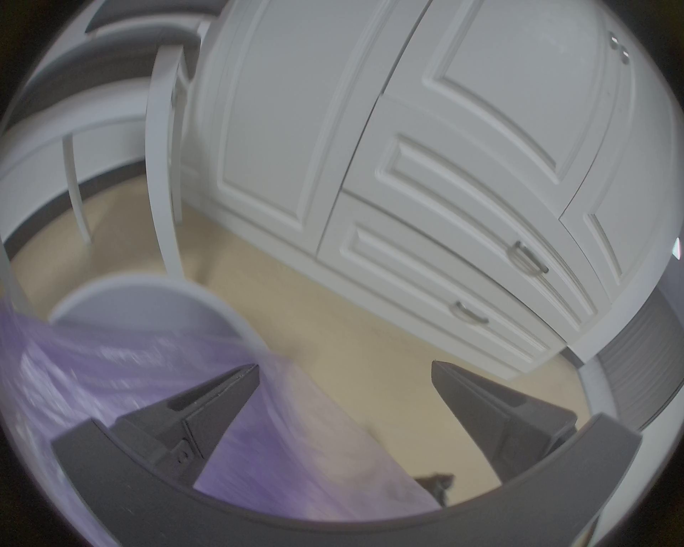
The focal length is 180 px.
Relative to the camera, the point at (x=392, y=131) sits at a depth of 10.0 in.
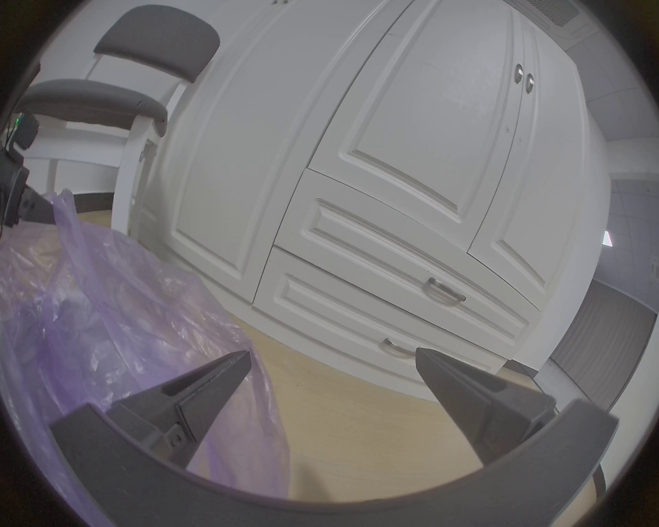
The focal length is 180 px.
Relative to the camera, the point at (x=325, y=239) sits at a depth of 14.7 in.
